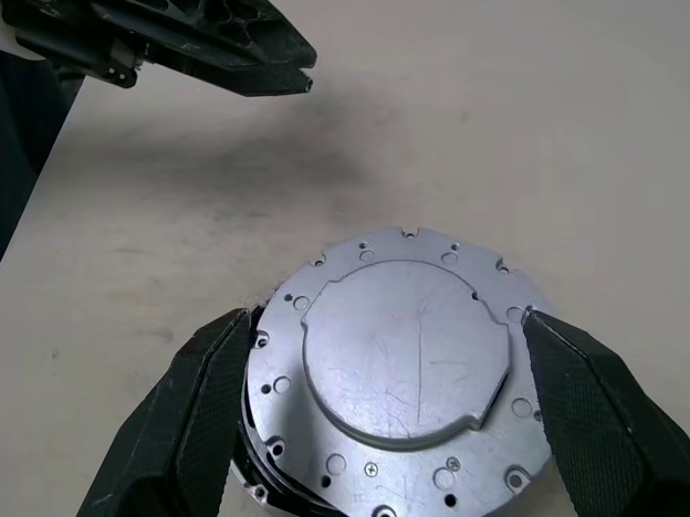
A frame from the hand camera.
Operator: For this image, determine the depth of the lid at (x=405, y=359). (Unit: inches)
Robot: 4.2
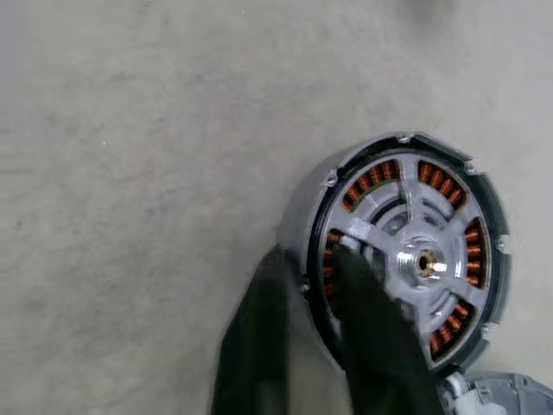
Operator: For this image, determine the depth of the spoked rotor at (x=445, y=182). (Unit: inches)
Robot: 4.7
